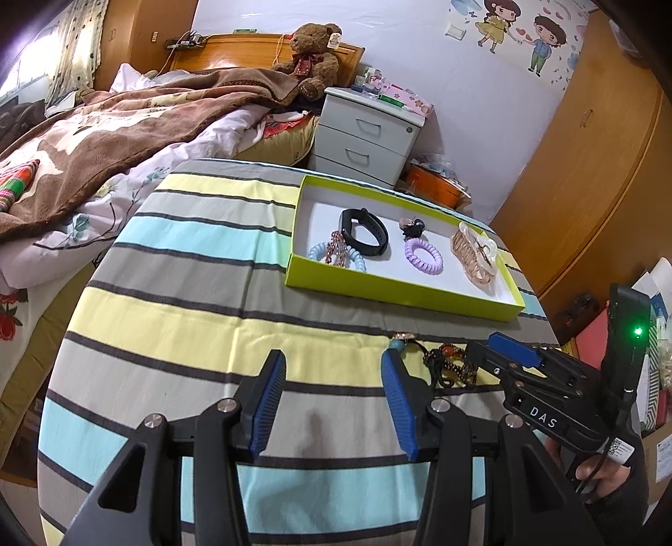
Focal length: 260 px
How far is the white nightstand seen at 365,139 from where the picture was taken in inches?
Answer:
35.2 in
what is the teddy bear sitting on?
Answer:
the nightstand by the bed
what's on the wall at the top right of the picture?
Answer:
cartoon decals of two kids
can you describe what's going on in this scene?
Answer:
it's a bedroom with a table covered in a striped cloth, where a shallow box holds bands and bracelets and a few more pieces lie on the cloth. black gripper jaws with blue pads reach in from the bottom, and someone is holding another gripper on the right. behind the table there's an unmade bed, a nightstand and wooden cupboards.
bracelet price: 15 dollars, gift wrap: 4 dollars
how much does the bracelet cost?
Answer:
15 dollars
